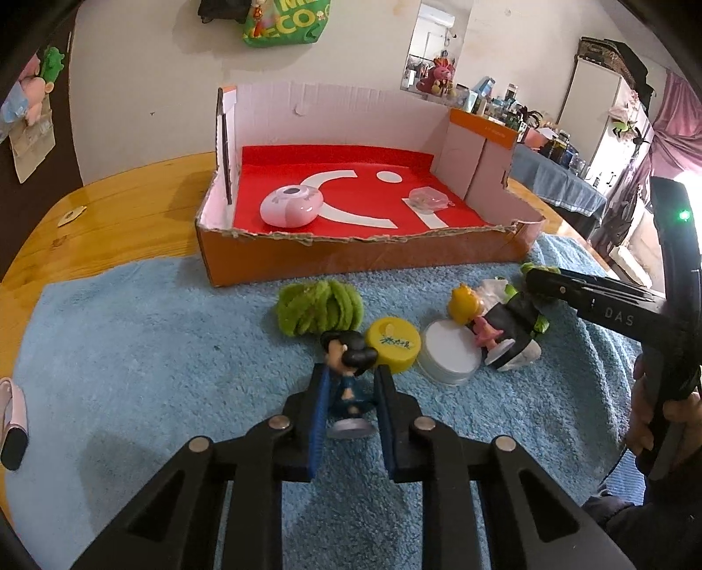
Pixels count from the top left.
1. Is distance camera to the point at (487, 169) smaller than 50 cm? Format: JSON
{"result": true}
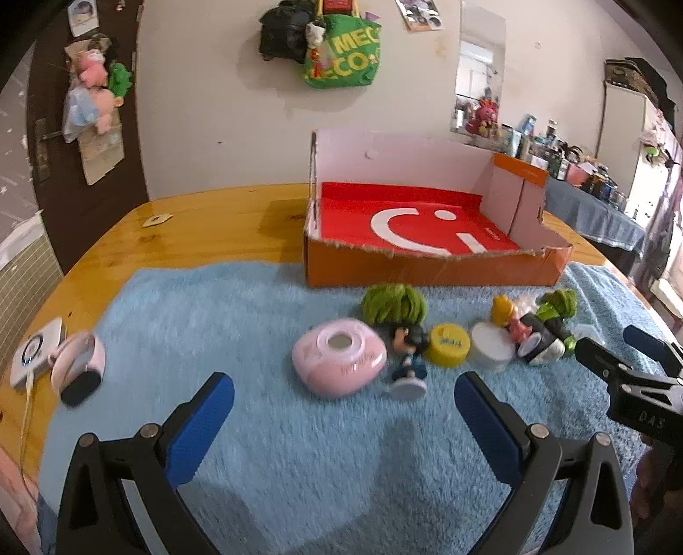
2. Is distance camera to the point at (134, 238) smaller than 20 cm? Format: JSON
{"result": false}
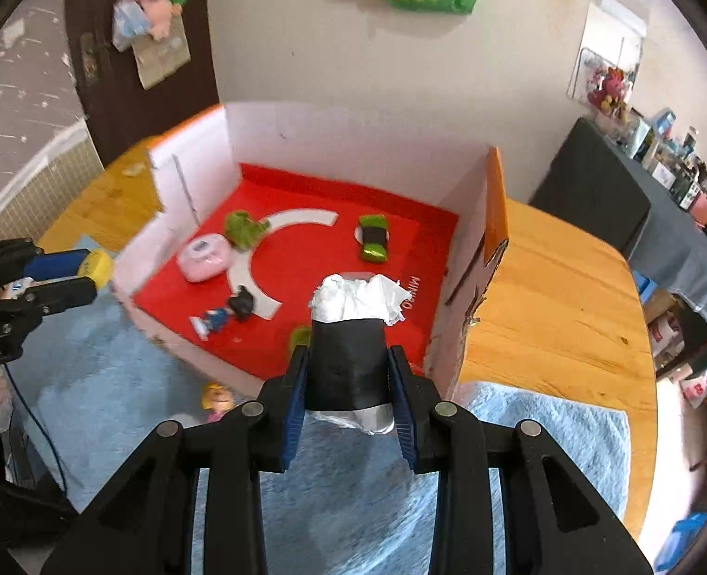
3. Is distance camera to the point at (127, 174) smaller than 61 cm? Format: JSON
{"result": true}
